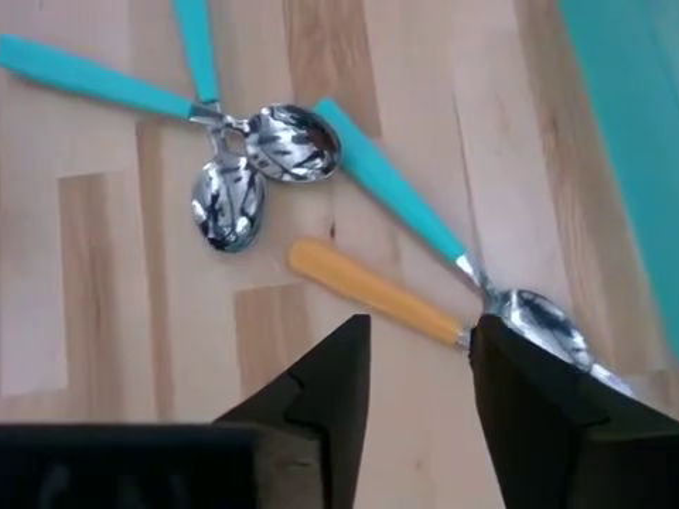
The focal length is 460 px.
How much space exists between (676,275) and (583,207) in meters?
0.06

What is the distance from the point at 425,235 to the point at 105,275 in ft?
0.55

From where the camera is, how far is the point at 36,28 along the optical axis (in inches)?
10.75

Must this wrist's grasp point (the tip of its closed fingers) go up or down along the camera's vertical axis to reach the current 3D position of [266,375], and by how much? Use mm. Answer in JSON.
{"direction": "down", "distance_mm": 42}

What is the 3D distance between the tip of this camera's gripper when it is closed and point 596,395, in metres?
0.05

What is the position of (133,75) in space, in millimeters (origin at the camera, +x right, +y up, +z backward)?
(-114, 100, -265)

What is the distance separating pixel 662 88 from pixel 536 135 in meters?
0.08

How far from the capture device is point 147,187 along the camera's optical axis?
0.838 ft

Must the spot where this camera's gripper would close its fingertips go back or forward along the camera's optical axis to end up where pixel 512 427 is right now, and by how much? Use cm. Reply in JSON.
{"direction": "back", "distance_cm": 2.9}

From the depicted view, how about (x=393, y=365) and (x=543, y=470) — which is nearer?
(x=543, y=470)

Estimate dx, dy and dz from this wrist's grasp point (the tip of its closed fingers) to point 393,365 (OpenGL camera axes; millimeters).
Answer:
(8, -38, -126)

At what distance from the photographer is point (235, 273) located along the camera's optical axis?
246mm

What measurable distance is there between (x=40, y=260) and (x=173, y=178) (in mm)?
81

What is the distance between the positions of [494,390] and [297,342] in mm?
161

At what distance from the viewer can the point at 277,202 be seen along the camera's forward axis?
0.819 ft

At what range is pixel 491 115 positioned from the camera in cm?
25.0

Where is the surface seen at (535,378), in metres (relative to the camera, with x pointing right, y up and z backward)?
(0.031, -0.020, -0.070)

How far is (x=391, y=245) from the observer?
0.796 ft

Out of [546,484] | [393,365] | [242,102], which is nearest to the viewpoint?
[546,484]

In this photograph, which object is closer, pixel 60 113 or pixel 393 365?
pixel 393 365

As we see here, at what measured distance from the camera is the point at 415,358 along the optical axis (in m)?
0.23

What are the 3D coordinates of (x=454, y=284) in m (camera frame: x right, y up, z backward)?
(0.061, -0.016, -0.238)

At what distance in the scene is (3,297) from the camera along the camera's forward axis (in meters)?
0.25

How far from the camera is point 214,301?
0.24 metres

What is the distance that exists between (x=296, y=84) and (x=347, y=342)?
207 millimetres

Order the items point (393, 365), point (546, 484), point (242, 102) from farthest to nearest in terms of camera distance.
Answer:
point (242, 102) > point (393, 365) > point (546, 484)

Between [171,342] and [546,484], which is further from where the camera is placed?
[171,342]
